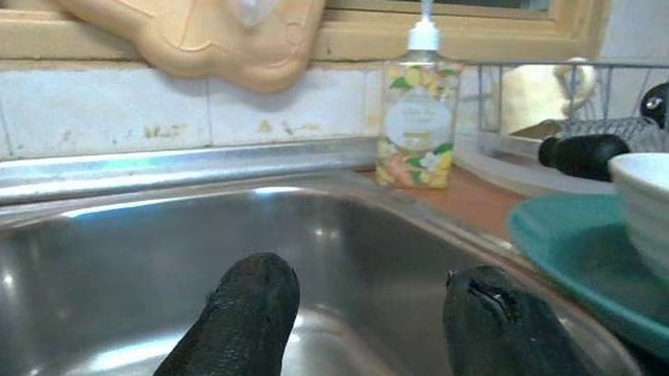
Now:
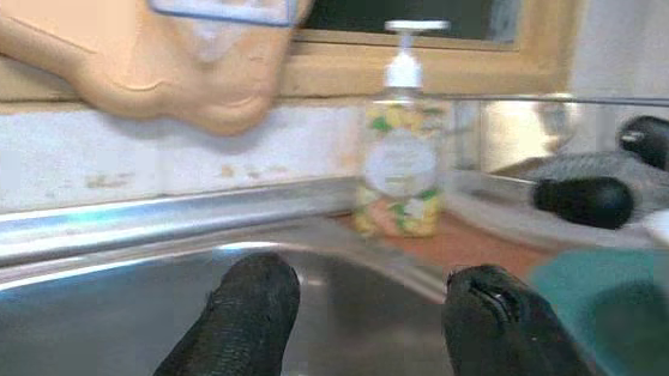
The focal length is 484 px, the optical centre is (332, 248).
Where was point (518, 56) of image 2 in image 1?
[550, 24]
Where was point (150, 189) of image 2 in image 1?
[198, 140]
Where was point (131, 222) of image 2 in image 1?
[181, 167]
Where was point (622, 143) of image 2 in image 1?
[642, 109]
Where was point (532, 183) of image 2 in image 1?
[542, 142]
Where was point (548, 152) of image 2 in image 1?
[565, 116]
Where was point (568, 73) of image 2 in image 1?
[601, 41]
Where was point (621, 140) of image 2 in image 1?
[641, 106]
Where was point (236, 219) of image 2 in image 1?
[271, 169]
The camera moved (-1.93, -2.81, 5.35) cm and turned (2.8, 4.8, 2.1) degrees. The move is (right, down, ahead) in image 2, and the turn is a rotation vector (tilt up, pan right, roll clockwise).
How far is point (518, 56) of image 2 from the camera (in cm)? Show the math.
In image 1: (550, 24)
Lens distortion: small
Corrected for the turn = (550, 24) rotated by (-2.8, -4.8, -2.1) degrees = (492, 52)
Shift in x = 492 - 518 = -26 px
Pixels from centre = 492 - 332 = 160 px
Depth = (focal length * move right - pixels from centre * move ahead) / shift = (484 * (-1.93) - 160 * 5.35) / (-26) = (-934.12 - 856) / (-26) = -1790.12 / (-26) = 68.9 cm
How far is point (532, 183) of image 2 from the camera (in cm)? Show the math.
In image 1: (542, 142)
Lens distortion: small
Corrected for the turn = (542, 142) rotated by (-2.8, -4.8, -2.1) degrees = (490, 163)
Shift in x = 490 - 532 = -42 px
Pixels from centre = 490 - 332 = 158 px
Depth = (focal length * move right - pixels from centre * move ahead) / shift = (484 * (-1.93) - 158 * 5.35) / (-42) = (-934.12 - 845.3) / (-42) = -1779.42 / (-42) = 42.4 cm
